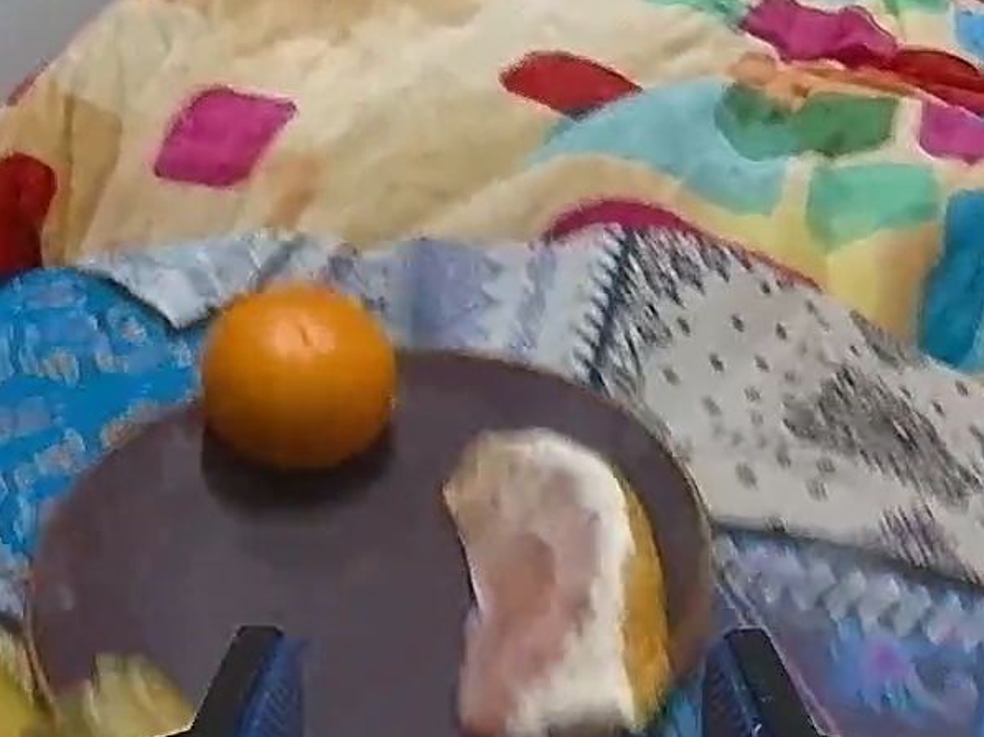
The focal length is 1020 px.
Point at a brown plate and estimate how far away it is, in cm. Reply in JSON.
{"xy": [172, 549], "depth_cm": 30.4}
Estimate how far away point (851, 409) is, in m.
0.387
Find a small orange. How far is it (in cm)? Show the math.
Position in the image: (299, 363)
Opposite edges: (201, 378), (394, 378)
Size in the image = 394 - 201 = 193 px
Actual size ≈ 6.1 cm
Distance = focal length * actual size / size in the image = 1020 * 6.1 / 193 = 32.2 cm
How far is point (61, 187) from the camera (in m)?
0.714
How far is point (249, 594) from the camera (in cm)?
29.1
